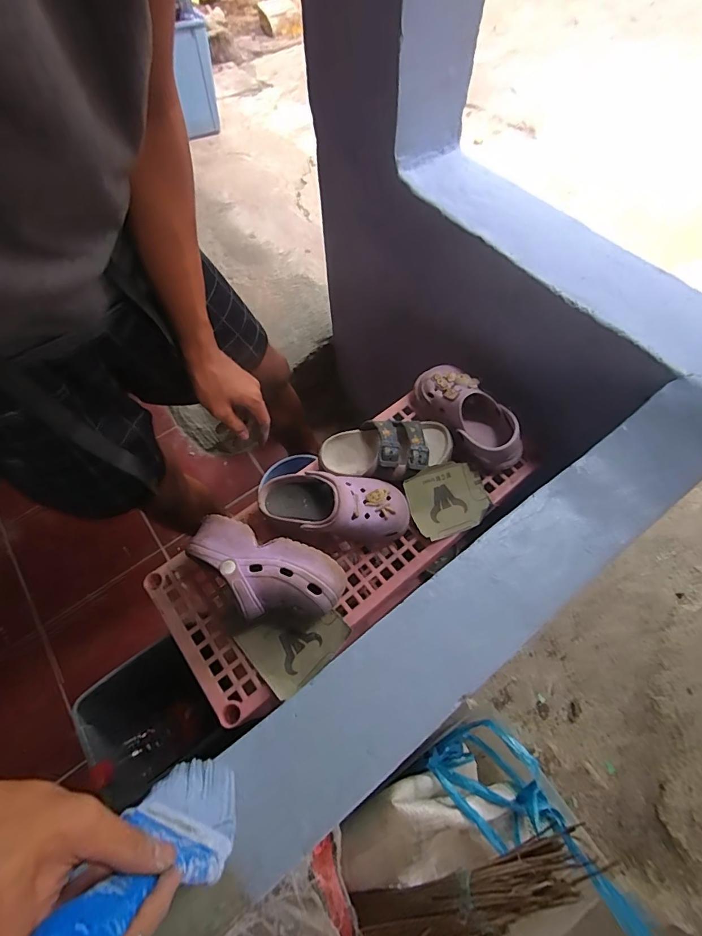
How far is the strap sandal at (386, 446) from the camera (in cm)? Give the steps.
Endpoints: (320, 447), (452, 453)
Actual size ≈ 18.5 cm
Size in the image = √((452 − 320)² + (453 − 447)²) = 132 px
Focal length ≈ 420 px
Depth = focal length × actual size ÷ size in the image = 420 × 18.5 ÷ 132 = 58.9 cm
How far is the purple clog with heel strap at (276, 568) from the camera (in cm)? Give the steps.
Endpoints: (186, 548), (338, 603)
Actual size ≈ 19.5 cm
Size in the image = √((338 − 186)² + (603 − 548)²) = 162 px
Depth = focal length × actual size ÷ size in the image = 420 × 19.5 ÷ 162 = 50.6 cm
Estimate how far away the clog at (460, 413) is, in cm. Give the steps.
Endpoints: (420, 374), (517, 462)
Actual size ≈ 19.1 cm
Size in the image = √((517 − 420)² + (462 − 374)²) = 131 px
Depth = focal length × actual size ÷ size in the image = 420 × 19.1 ÷ 131 = 61.2 cm
